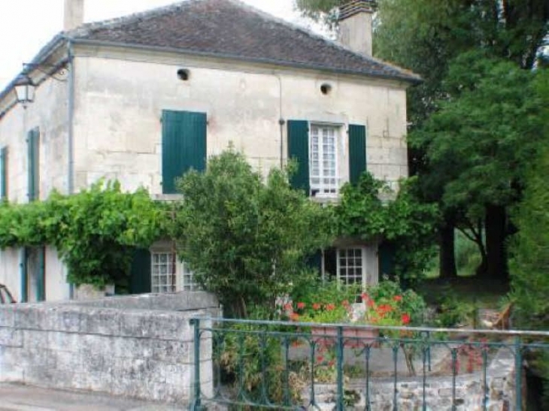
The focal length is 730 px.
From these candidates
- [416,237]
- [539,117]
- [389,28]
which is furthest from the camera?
[389,28]

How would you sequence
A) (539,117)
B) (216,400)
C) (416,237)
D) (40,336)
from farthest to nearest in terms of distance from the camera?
(416,237)
(539,117)
(40,336)
(216,400)

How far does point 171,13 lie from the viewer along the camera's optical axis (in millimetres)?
16625

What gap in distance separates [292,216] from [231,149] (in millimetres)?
1813

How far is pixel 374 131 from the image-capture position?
688 inches

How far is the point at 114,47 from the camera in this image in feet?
46.9

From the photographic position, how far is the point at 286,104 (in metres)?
16.3

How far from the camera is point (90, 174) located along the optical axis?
14.2 m

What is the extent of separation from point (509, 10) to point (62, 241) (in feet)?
42.7

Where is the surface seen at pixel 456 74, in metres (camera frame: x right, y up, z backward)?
(4.36, 3.14, -17.55)

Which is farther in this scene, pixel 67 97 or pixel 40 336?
pixel 67 97

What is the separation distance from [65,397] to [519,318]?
23.0 feet

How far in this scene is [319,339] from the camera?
32.1 ft

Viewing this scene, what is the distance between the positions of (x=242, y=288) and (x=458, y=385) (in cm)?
326

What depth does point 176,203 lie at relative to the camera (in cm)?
1263

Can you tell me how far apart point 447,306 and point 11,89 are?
11.6 metres

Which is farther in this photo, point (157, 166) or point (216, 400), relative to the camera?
point (157, 166)

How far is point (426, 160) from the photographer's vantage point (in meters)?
20.0

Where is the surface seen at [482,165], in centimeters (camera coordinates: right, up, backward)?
(444, 85, -1561)

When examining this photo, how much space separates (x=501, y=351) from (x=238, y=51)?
323 inches

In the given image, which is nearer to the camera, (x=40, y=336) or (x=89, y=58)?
(x=40, y=336)

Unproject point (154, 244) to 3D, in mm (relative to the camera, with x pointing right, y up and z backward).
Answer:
(-2383, -777, -14531)

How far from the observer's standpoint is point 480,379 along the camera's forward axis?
9953mm
